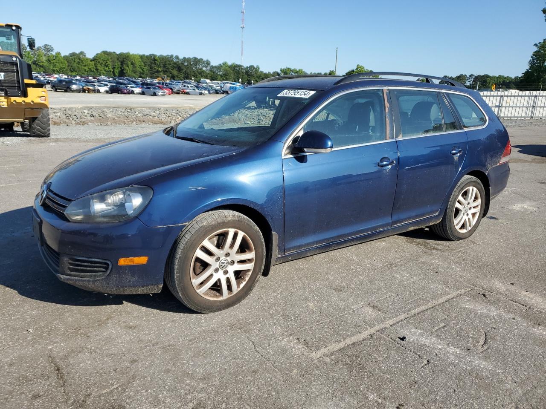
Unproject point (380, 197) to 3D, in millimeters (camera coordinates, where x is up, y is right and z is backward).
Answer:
(65, 989, -4164)

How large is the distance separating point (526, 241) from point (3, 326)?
5.24 m

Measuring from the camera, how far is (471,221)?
519cm

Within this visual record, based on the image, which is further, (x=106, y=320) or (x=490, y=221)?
(x=490, y=221)

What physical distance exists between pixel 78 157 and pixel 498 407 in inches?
147

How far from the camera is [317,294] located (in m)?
3.74

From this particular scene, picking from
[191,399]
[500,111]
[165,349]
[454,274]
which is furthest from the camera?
[500,111]

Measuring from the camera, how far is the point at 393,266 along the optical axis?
14.3 feet

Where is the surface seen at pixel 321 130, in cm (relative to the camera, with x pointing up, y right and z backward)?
(63, 42, -386)

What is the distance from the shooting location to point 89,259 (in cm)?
305

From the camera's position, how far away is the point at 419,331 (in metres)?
3.21

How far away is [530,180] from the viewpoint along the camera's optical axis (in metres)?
8.87

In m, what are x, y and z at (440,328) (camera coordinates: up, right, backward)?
(-0.89, 1.21, -3.26)

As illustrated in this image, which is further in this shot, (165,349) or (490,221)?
(490,221)

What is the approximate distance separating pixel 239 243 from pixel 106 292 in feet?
3.24

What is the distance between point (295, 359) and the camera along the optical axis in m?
2.83

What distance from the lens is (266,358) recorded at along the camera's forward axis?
2.83m

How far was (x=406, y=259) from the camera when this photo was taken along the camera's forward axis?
15.0 feet

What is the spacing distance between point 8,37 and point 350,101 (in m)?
12.7

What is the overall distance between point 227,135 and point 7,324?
220 cm

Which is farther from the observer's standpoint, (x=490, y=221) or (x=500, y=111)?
(x=500, y=111)

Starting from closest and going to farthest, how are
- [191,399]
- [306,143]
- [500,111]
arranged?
[191,399], [306,143], [500,111]

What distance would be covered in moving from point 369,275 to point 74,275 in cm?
248
